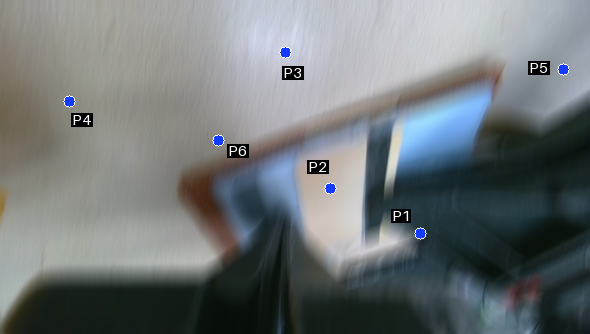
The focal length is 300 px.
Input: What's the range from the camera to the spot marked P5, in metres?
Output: about 0.176 m
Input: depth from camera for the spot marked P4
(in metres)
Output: about 0.086 m
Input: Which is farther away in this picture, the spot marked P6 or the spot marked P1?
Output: the spot marked P1
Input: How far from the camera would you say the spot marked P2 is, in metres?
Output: about 0.150 m
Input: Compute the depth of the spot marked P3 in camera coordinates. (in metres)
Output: about 0.101 m
